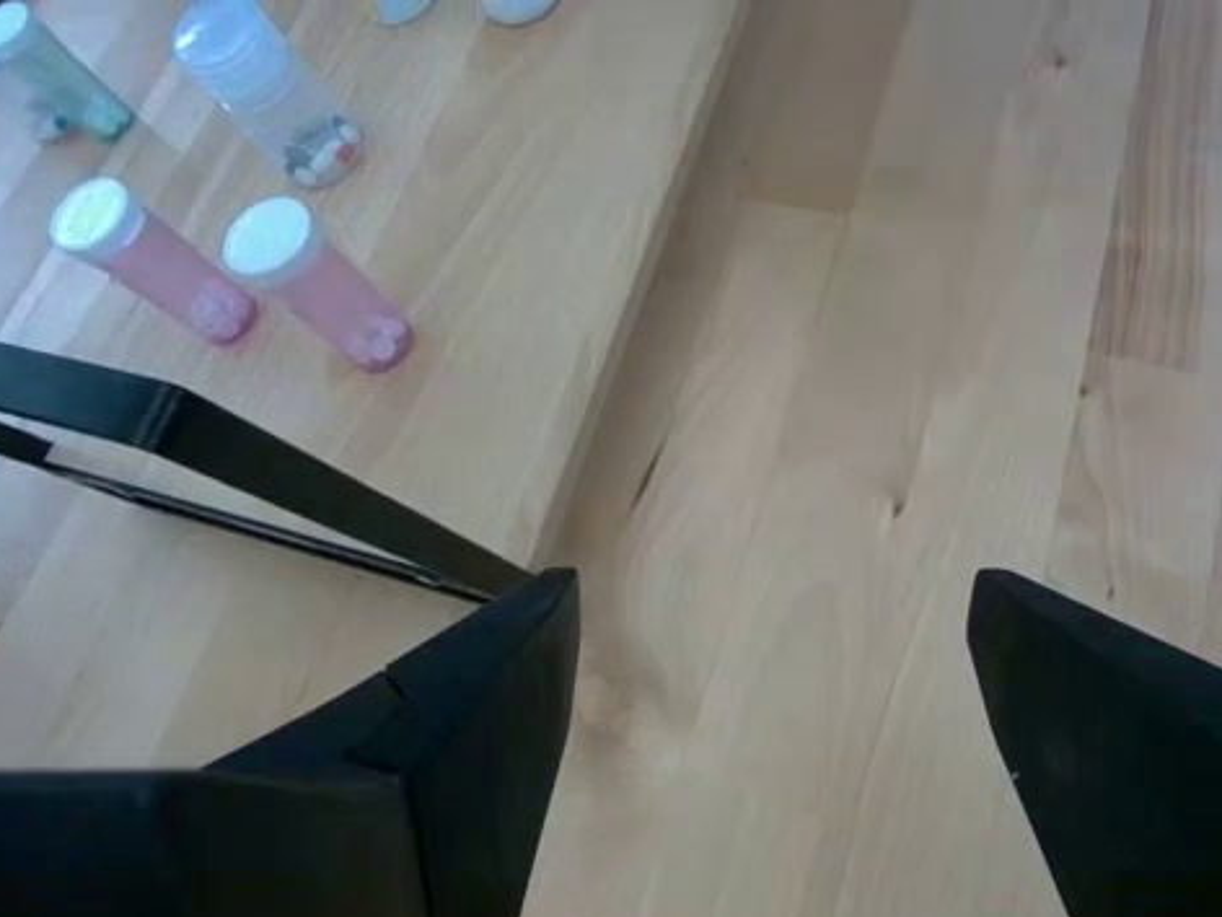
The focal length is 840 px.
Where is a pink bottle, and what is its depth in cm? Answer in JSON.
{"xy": [104, 229], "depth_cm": 24.9}
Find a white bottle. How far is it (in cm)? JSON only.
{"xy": [236, 53], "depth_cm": 27.3}
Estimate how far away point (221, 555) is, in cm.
32.5
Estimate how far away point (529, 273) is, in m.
0.290
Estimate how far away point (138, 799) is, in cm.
3.5
